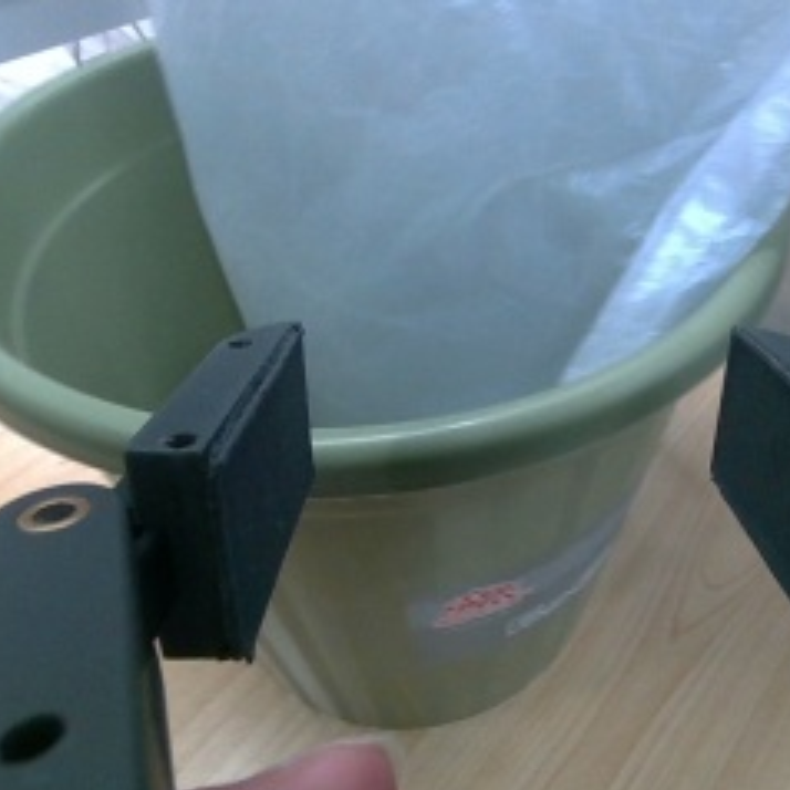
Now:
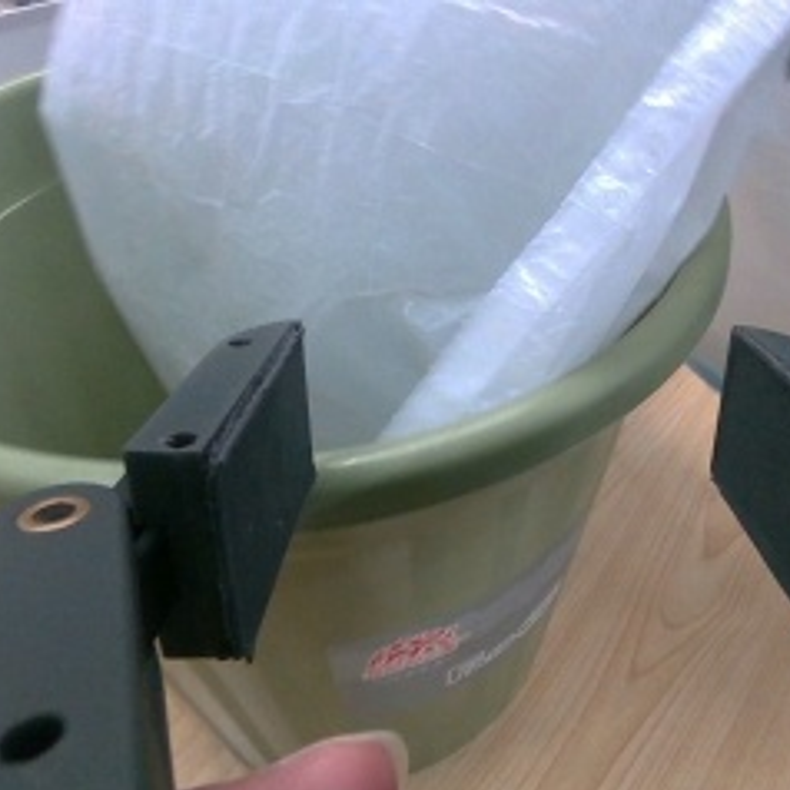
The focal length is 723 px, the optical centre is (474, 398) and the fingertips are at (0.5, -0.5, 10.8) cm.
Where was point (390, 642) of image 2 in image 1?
[462, 593]
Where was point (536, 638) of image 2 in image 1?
[587, 595]
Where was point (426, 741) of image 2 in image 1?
[482, 688]
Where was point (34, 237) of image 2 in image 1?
[149, 190]
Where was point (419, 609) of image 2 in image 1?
[487, 564]
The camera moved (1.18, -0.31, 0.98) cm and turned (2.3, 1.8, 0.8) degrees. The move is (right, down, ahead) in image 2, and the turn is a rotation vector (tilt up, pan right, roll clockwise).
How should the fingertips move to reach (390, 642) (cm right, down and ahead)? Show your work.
In image 1: (462, 593)
Lens distortion: small
Corrected for the turn = (462, 593) rotated by (-2.3, -1.8, -0.8) degrees = (442, 625)
Shift in x = 442 - 390 = 52 px
Pixels from centre = 442 - 474 = -32 px
Depth = (focal length * move right - pixels from centre * move ahead) / shift = (723 * 1.18 - (-32) * 0.98) / 52 = (853.14 - (-31.36)) / 52 = 884.5 / 52 = 17.0 cm
Right of the camera = (x - centre x) * depth / focal length = (390 - 474) * 17.0 / 723 = -2.0 cm
Down from the camera = (y - centre y) * depth / focal length = (642 - 398) * 17.0 / 723 = 5.7 cm
From the fingertips = (right, down, depth) - fingertips = (-2.0, 5.7, 17.0) - (0.5, -0.5, 10.8) = (-2.5, 6.2, 6.2) cm
Between the fingers? no
